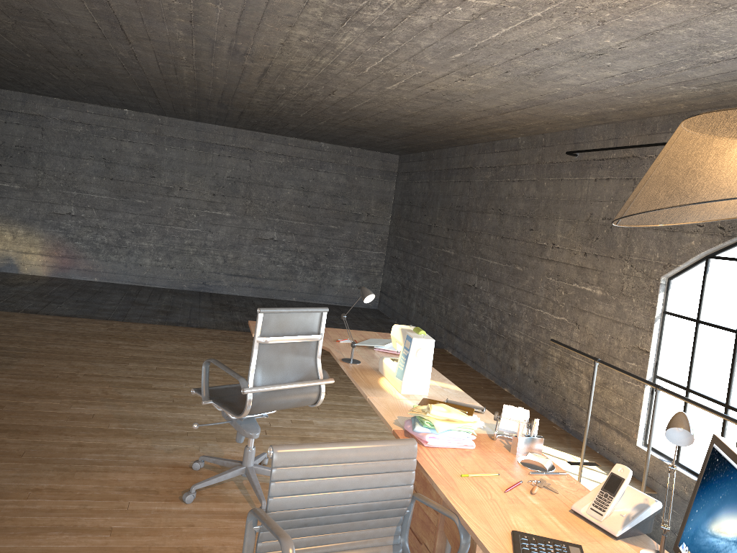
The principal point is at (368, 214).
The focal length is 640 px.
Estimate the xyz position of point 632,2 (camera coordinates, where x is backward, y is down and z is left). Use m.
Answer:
(-2.52, -0.84, -1.05)

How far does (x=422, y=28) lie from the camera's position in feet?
10.7

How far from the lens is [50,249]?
931 centimetres

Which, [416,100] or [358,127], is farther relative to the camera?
[358,127]

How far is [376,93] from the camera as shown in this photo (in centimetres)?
528

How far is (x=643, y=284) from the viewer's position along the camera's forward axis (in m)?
4.51

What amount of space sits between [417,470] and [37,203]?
8305mm

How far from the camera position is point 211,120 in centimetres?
927

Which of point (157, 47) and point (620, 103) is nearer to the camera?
point (620, 103)

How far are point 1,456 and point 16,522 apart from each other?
72 cm

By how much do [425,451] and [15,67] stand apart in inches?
252

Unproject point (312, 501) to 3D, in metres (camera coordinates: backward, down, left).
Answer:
(-1.83, 0.83, 0.16)

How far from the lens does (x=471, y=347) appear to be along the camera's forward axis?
23.0ft

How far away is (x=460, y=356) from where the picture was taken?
7.27 m

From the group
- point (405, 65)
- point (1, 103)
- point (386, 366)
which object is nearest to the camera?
point (386, 366)

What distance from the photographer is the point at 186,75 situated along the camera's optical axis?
5.69 meters

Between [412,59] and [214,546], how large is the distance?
112 inches

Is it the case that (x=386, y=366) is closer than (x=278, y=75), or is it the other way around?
(x=386, y=366)

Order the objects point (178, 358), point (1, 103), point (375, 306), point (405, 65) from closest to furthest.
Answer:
1. point (405, 65)
2. point (178, 358)
3. point (1, 103)
4. point (375, 306)

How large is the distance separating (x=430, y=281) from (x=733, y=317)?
1558 centimetres

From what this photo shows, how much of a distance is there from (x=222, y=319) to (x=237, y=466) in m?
4.84

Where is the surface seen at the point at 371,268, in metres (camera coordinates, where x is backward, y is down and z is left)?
(-10.56, 0.90, -0.04)

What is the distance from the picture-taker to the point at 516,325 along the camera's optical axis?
614cm
